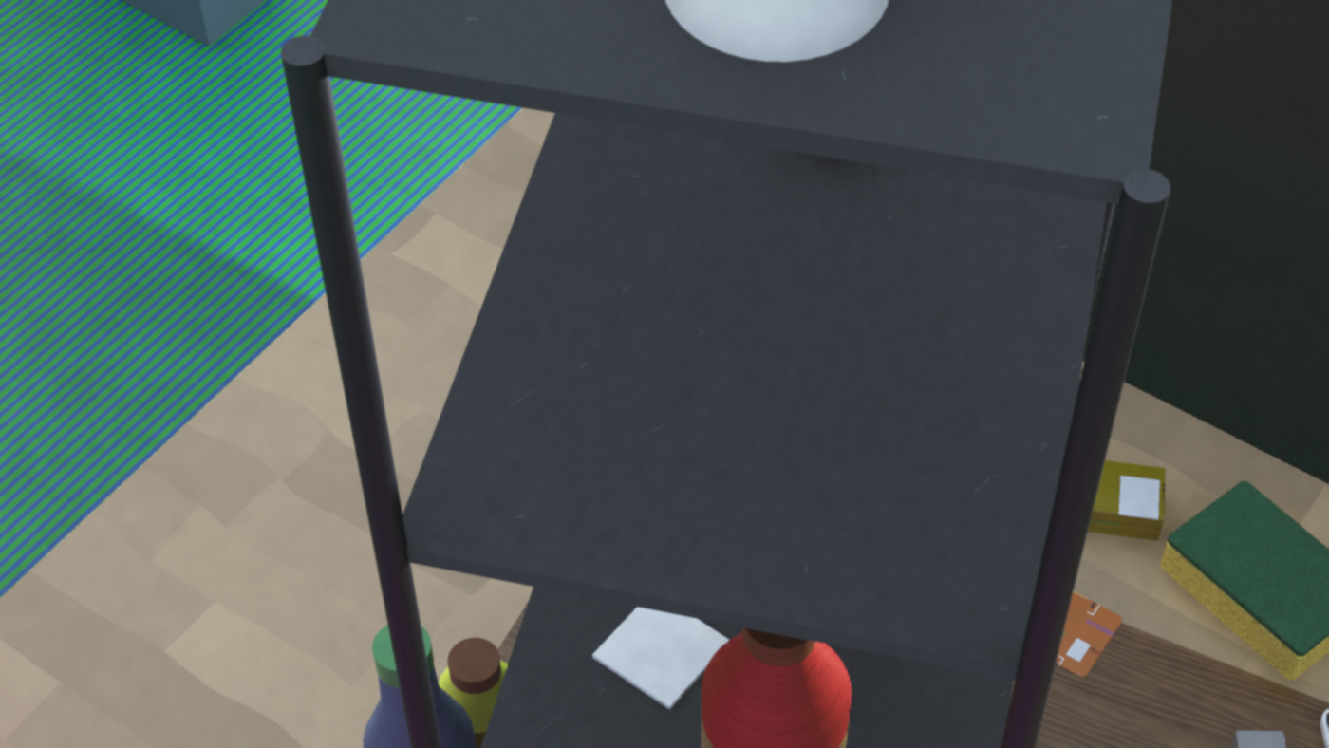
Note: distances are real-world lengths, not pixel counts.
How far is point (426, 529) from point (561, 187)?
0.604 feet

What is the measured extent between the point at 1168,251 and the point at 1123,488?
254 millimetres

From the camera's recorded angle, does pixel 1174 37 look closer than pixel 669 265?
No

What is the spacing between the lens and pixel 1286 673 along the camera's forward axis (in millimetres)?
1388

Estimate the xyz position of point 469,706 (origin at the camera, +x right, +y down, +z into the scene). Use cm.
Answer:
(-11.2, 19.1, 129.0)

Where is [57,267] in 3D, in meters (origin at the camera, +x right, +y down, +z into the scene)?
(-0.678, -0.119, 2.507)

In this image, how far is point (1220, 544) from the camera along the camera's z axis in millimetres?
1416

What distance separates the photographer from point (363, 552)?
1458 millimetres

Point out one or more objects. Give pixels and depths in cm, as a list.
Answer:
- tile [660,652]: 110.1 cm

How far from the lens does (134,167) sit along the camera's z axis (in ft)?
8.545

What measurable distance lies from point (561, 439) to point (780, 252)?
13.2 cm

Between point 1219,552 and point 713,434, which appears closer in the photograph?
point 713,434

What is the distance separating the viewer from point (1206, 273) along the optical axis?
163.0 cm

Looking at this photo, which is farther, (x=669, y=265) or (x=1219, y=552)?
(x=1219, y=552)

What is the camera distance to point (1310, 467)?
169.9 centimetres

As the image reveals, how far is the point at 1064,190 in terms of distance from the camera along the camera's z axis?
62.0 cm

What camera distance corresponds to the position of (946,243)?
937mm

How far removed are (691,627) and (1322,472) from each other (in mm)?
760
